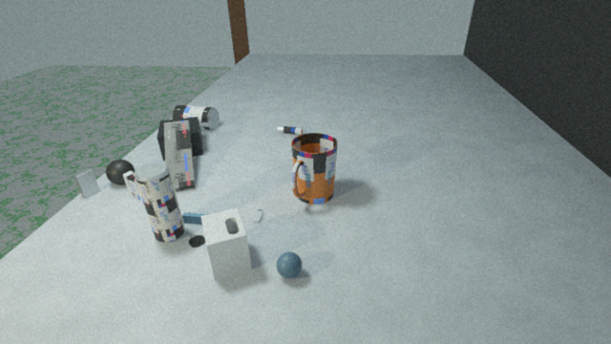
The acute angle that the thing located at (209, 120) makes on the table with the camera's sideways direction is 14 deg.
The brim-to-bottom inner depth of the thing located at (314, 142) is 0.115 m.
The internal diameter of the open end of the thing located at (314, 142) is 0.086 m.
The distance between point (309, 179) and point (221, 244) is 0.222 m.
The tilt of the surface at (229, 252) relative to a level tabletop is 90 deg.
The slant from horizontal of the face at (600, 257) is 0 deg.
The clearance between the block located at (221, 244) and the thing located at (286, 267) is 0.042 m.
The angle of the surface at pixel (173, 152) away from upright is 68 deg.
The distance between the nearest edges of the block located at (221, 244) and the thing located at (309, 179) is 0.117 m.
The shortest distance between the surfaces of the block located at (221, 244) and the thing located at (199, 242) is 0.018 m.
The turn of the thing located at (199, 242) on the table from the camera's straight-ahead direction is 42 deg.
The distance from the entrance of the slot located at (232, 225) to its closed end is 0.028 m.
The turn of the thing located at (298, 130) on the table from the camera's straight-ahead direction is 72 deg.
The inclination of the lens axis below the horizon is 31 deg.
